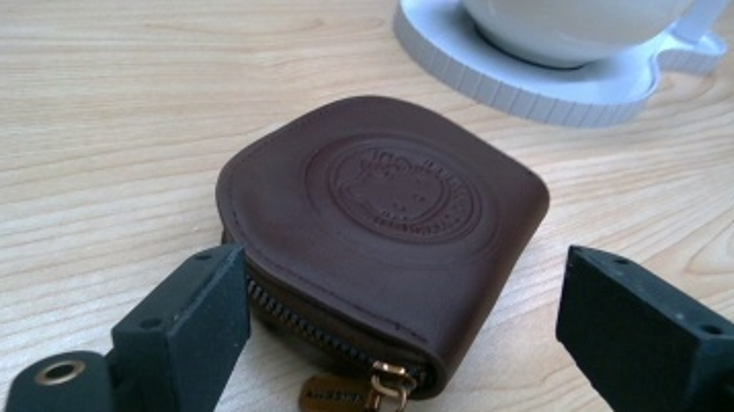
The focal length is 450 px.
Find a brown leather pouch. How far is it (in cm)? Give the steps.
Location: (384, 212)
Endpoints: (223, 174), (479, 325)
Apparent span = √((479 - 223)² + (325 - 174)²) = 297 px
Actual span ≈ 8.3 cm
Depth = focal length · actual span / apparent span = 450 · 8.3 / 297 = 12.6 cm
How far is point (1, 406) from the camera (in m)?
0.107
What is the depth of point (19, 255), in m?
0.134
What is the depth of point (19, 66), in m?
0.190
